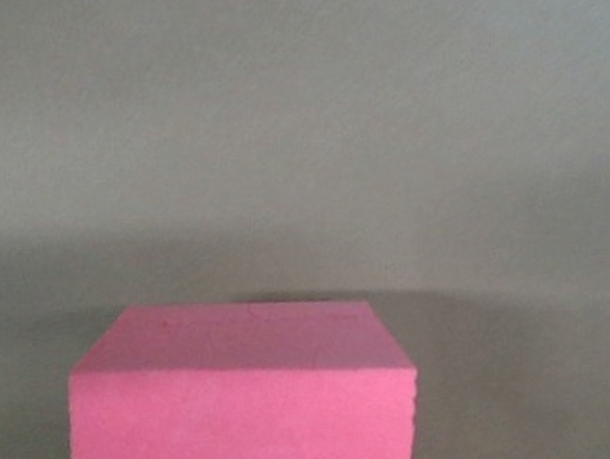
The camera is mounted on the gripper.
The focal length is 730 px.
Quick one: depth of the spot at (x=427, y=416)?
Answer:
Roughly 22.1 centimeters
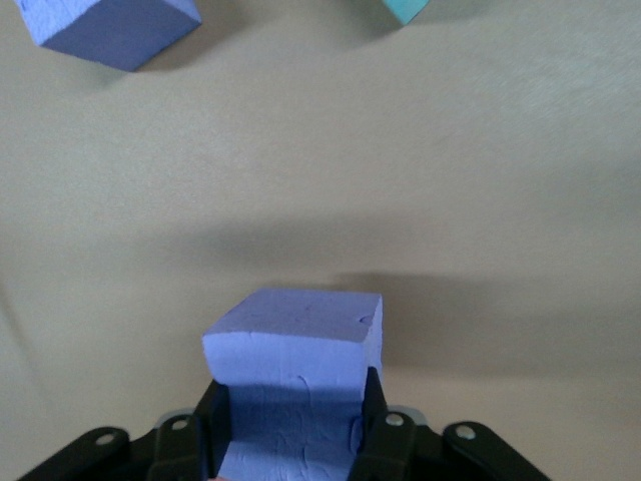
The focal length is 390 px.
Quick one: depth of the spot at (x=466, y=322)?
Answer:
Roughly 22.2 centimeters
